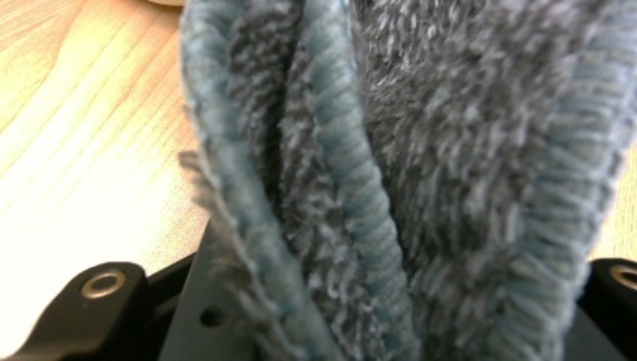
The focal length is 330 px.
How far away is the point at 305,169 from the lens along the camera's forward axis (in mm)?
62

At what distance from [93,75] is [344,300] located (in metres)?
0.129

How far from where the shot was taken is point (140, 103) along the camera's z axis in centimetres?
12.2

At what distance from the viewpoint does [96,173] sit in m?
0.108

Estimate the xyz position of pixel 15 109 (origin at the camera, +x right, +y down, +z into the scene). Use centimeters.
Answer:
(-10.8, -2.5, 11.5)

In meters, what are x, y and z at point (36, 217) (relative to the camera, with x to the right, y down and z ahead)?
(-0.087, 0.012, 0.100)

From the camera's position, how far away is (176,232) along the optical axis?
0.103 meters

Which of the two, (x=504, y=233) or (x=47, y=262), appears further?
(x=47, y=262)

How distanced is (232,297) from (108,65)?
0.116m

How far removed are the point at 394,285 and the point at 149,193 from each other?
0.085m

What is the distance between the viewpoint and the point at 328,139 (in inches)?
2.44

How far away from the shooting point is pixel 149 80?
0.417ft

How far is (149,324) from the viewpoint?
6.5 centimetres

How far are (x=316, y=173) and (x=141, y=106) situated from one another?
9.2cm

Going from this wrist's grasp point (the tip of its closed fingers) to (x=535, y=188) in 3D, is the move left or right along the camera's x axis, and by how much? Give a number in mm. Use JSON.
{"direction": "right", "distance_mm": 23}

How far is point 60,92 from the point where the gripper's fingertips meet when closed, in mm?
114

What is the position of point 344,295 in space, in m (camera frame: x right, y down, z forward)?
(0.005, 0.021, 0.060)

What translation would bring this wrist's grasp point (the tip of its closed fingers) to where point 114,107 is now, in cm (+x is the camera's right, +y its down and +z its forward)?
(-8.6, -3.4, 0.8)

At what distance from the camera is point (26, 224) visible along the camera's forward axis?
0.099 metres

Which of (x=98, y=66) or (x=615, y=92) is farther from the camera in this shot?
(x=98, y=66)

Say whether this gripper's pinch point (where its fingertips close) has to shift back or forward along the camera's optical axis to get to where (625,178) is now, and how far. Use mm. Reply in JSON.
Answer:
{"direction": "forward", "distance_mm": 20}

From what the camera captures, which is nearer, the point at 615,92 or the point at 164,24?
the point at 615,92

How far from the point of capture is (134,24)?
0.456ft

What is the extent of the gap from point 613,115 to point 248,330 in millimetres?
65

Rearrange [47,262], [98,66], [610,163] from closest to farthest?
[610,163] < [47,262] < [98,66]

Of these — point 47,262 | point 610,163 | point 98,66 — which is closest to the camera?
point 610,163
